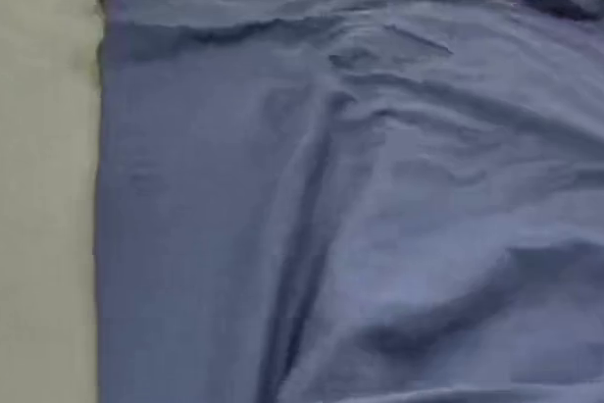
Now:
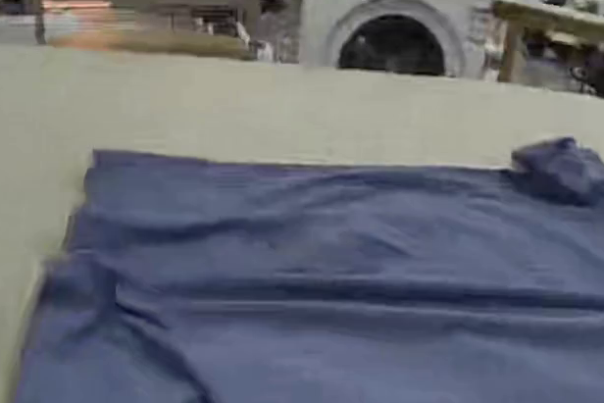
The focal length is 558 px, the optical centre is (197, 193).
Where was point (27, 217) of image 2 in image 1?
[51, 40]
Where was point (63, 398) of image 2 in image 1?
[154, 186]
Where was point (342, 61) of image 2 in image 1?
out of view
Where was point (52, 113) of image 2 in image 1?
out of view
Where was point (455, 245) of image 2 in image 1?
[486, 43]
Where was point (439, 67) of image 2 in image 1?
out of view
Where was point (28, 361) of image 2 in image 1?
[103, 159]
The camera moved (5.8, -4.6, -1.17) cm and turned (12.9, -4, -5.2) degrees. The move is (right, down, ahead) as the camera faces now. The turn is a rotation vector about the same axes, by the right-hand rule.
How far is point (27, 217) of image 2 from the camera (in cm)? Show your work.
In image 1: (51, 40)
Lens distortion: too large to triangulate
Depth ≈ 40.5 cm
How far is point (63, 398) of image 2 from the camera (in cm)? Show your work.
In image 1: (154, 186)
Lens distortion: too large to triangulate
Depth ≈ 24.1 cm
